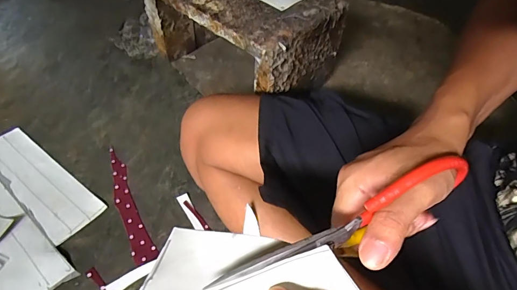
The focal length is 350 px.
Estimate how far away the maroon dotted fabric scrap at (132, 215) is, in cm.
51.3
